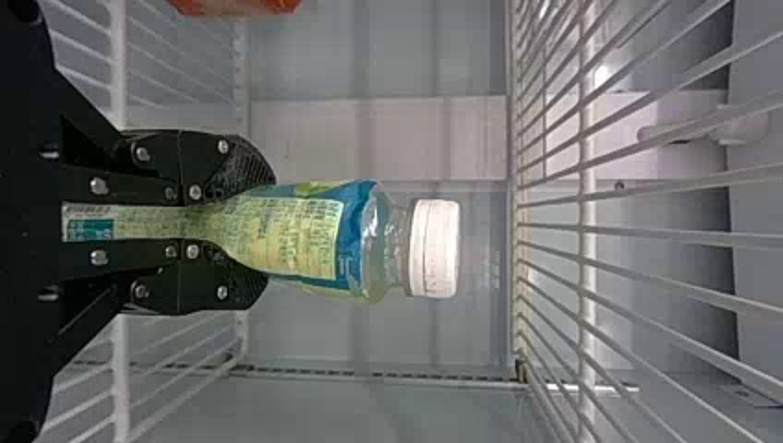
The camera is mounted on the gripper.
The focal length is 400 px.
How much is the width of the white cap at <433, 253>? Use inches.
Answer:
A gripper closing on the white cap at <433, 253> needs an opening of about 0.7 in.
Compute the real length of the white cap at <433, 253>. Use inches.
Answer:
Measured end to end, the white cap at <433, 253> is approximately 1.5 in.
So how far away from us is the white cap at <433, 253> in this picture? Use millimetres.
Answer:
Along the camera's viewing axis, the white cap at <433, 253> is 150 mm out.
